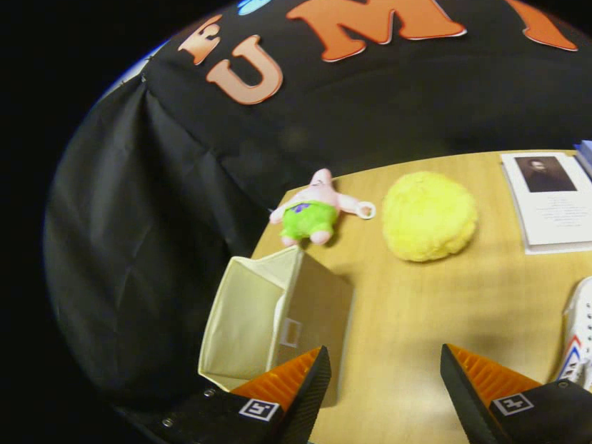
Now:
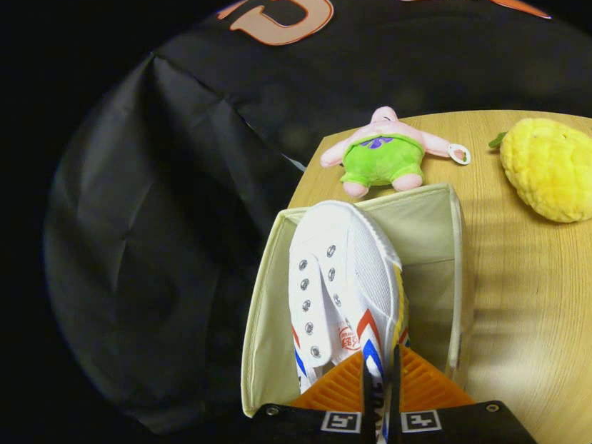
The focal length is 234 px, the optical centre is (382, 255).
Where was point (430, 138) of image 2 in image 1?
[343, 199]
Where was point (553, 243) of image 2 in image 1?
[417, 279]
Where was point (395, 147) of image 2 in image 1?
[311, 211]
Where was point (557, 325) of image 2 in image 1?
[421, 346]
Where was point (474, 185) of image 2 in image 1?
[371, 235]
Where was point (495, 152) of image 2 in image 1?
hidden
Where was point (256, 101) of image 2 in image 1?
[235, 155]
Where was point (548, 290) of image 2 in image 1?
[413, 316]
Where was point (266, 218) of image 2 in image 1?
hidden
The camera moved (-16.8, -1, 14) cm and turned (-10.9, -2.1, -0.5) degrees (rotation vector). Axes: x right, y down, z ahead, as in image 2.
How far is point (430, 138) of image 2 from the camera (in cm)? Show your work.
Match in image 1: (343, 199)
Lens distortion: too large to triangulate
Estimated depth ≈ 40.5 cm
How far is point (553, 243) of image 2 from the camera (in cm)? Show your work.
Match in image 1: (417, 279)
Lens distortion: too large to triangulate
Estimated depth ≈ 28.1 cm
